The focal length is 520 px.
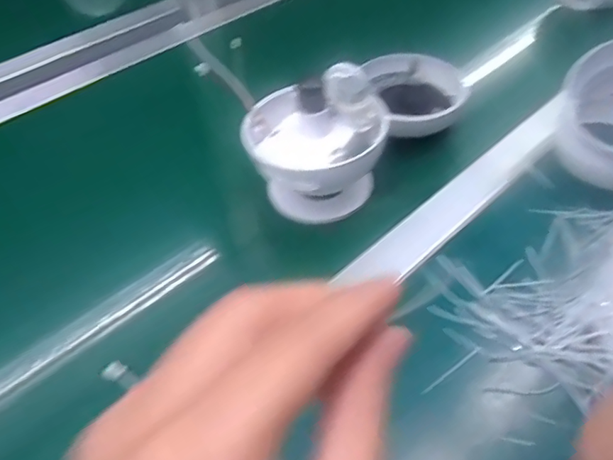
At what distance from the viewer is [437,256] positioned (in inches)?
16.48

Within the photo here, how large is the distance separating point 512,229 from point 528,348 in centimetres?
11.5

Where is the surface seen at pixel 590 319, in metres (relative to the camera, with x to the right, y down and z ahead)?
(0.206, 0.065, 0.363)

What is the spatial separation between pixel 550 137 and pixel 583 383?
242mm

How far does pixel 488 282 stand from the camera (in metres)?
0.399

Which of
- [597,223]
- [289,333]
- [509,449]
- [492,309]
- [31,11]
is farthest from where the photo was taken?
[31,11]

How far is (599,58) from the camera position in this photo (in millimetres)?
498

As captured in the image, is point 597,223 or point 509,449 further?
point 597,223

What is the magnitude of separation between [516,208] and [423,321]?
0.507 ft

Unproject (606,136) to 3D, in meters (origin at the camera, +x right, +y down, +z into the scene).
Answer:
(0.298, -0.093, 0.497)

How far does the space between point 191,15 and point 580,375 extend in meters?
0.651

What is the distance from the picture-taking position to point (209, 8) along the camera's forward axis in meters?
0.732

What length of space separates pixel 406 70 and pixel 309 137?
19.3 centimetres

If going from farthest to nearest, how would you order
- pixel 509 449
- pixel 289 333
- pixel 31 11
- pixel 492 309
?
1. pixel 31 11
2. pixel 492 309
3. pixel 509 449
4. pixel 289 333

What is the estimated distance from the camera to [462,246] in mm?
424

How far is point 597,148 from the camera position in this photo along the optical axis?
0.448m

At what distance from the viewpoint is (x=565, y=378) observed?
13.53 inches

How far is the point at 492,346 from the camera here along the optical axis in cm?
36.2

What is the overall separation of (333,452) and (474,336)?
0.898ft

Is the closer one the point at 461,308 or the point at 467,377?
the point at 467,377

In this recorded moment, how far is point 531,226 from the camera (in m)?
0.438

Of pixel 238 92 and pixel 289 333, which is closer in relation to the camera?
pixel 289 333

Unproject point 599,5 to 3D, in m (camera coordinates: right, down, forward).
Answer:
(0.400, -0.307, 0.684)
